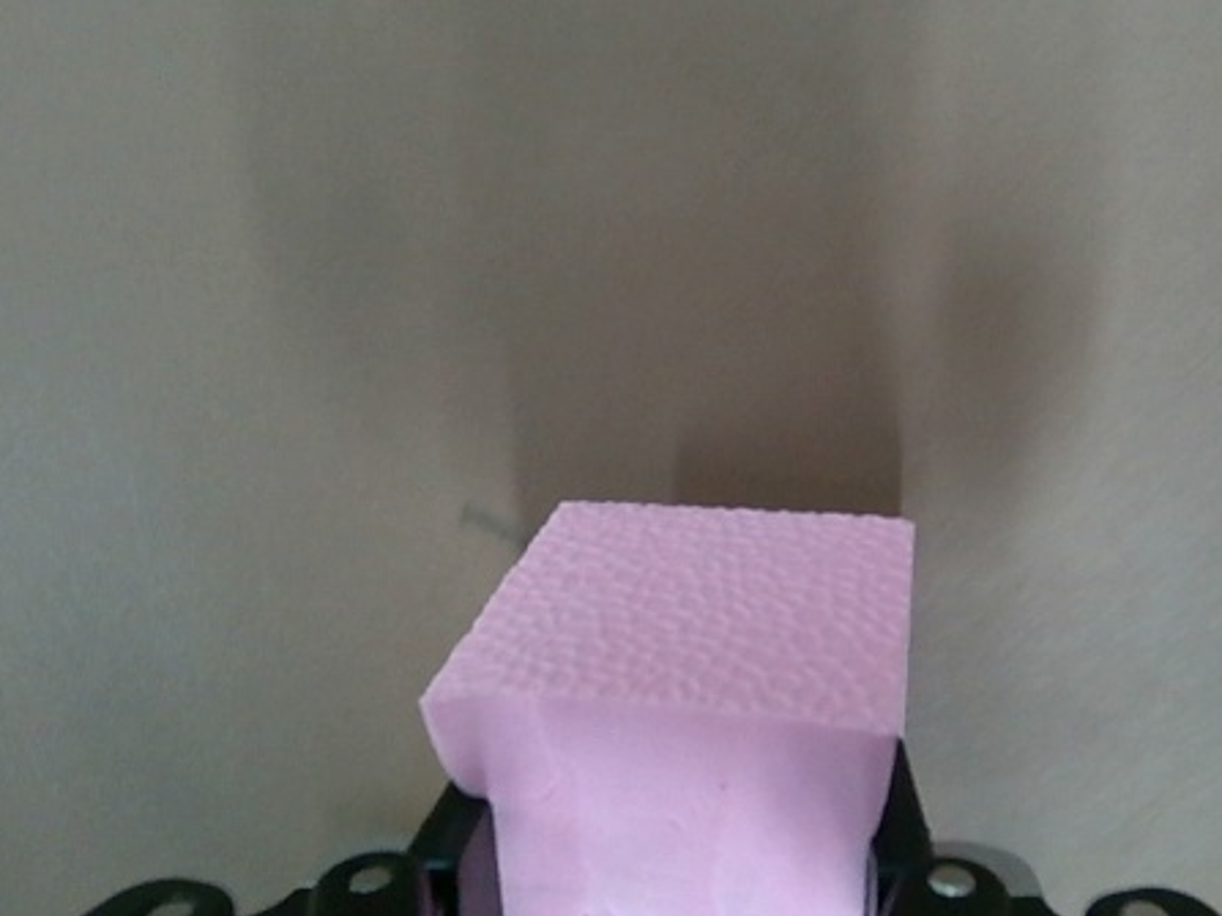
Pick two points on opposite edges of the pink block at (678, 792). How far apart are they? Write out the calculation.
Actual size ≈ 5.4 cm
Edges: (453, 781), (882, 803)
Size in pixels = √((882 - 453)² + (803 - 781)²) = 430 px
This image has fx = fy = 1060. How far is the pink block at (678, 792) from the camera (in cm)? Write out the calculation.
Depth = focal length · actual size / size in pixels = 1060 · 5.4 / 430 = 13.3 cm
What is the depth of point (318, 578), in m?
0.21
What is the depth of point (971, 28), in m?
0.17
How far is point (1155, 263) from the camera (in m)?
0.17
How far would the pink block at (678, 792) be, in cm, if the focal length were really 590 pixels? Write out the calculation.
Depth = focal length · actual size / size in pixels = 590 · 5.4 / 430 = 7.4 cm
